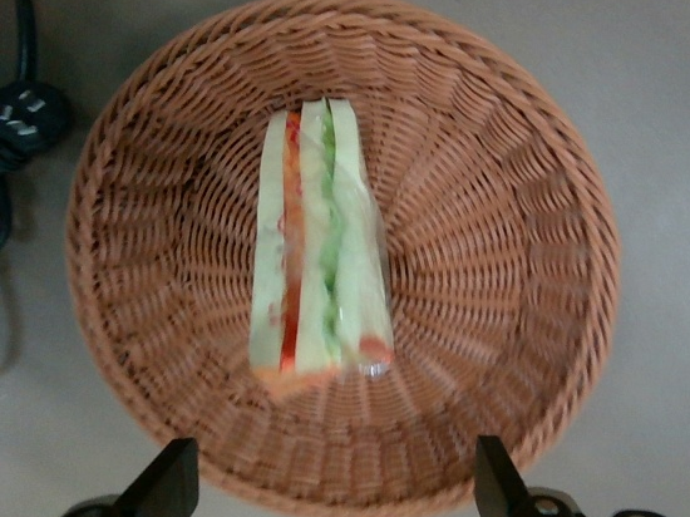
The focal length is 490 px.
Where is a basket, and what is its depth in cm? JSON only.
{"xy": [503, 245], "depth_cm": 28.7}
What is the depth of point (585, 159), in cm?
23.9
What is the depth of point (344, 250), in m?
0.239
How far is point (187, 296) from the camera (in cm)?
29.6
